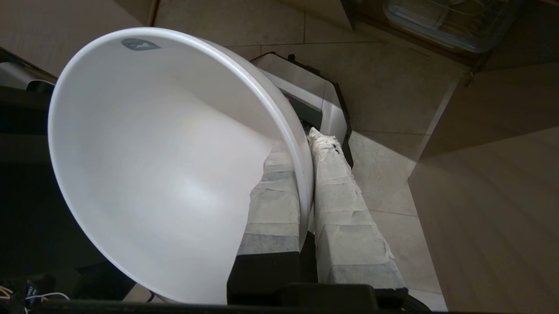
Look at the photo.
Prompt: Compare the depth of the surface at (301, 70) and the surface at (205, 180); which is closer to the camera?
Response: Measured from the camera, the closer of the surface at (301, 70) and the surface at (205, 180) is the surface at (205, 180).

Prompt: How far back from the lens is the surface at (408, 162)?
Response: The distance between the lens and the surface at (408, 162) is 42.6 inches.

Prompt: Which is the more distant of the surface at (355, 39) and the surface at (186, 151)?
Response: Checking the surface at (355, 39) against the surface at (186, 151), the farther from the camera turns out to be the surface at (355, 39).

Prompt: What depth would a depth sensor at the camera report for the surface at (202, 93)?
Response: Relative to the camera, the surface at (202, 93) sits at a depth of 6.2 inches.

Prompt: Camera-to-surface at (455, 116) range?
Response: Along the camera's viewing axis, the surface at (455, 116) is 32.7 inches out.

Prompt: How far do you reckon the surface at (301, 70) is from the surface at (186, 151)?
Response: The distance of the surface at (301, 70) from the surface at (186, 151) is about 30.4 inches.

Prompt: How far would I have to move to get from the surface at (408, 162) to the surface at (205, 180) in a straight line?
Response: The 3D distance between the surface at (408, 162) and the surface at (205, 180) comes to 41.3 inches.

